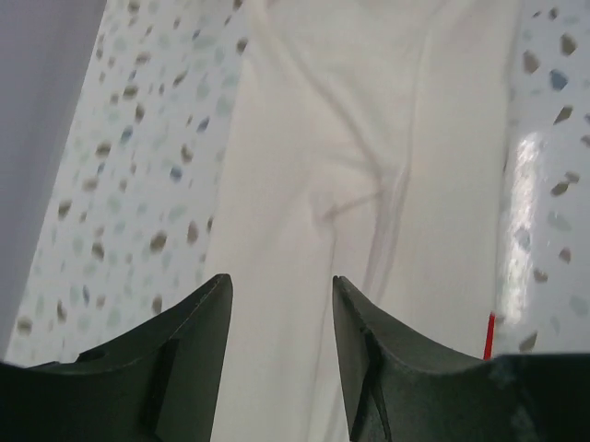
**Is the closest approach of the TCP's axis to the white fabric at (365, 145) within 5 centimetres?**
no

